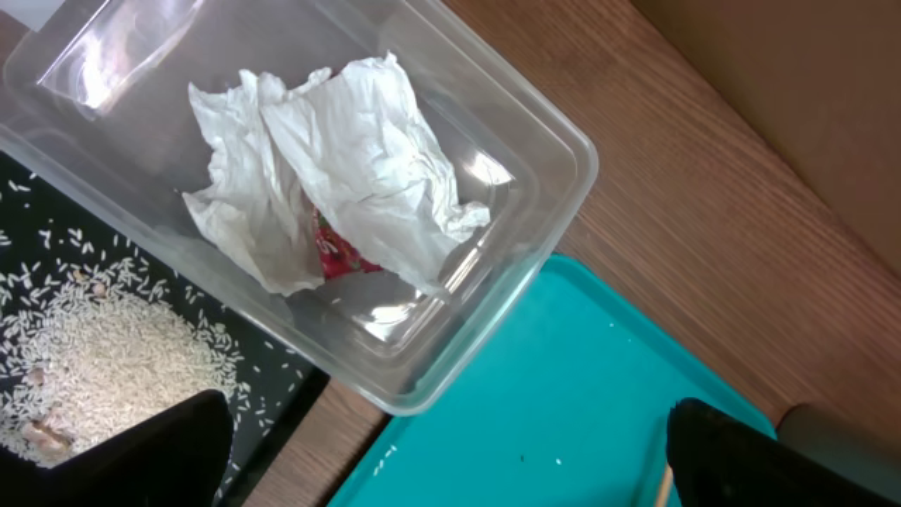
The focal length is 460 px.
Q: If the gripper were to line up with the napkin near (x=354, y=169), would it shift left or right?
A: Should be left.
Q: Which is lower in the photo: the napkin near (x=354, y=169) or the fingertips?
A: In the photo, the fingertips appear lower than the napkin near (x=354, y=169).
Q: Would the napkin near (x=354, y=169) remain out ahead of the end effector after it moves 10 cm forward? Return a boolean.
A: True
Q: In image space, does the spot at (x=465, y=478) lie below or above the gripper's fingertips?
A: In the image, the spot at (x=465, y=478) is below the gripper's fingertips.
